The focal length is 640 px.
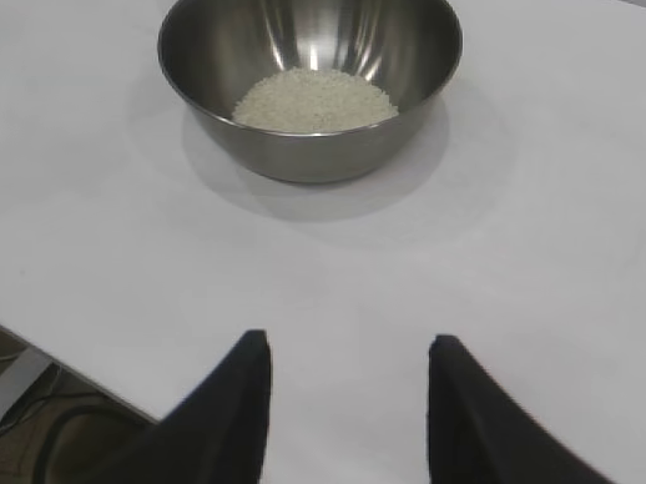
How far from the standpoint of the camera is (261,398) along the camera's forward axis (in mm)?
109

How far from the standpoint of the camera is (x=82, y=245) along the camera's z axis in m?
0.361

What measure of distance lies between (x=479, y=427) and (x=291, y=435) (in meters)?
0.220

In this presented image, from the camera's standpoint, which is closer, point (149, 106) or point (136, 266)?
point (136, 266)

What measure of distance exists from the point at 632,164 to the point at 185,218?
278 millimetres

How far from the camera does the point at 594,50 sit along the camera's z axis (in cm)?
46.8

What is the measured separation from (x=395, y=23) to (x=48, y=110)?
0.234 metres

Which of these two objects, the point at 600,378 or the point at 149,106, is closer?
the point at 600,378

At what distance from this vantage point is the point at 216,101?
0.405 meters

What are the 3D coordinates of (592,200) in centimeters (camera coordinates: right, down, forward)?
(16.3, -2.5, 37.9)

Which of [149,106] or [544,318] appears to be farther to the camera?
[149,106]

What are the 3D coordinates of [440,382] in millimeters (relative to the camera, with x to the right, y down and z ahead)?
(20, 23, 107)

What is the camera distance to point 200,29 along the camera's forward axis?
1.271 feet

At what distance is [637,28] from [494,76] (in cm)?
13.8

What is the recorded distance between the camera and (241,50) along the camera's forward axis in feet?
1.367

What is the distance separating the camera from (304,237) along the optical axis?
0.363 metres

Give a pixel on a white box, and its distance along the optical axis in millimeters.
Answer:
[9, 389], 824 millimeters

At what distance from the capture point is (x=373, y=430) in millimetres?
296
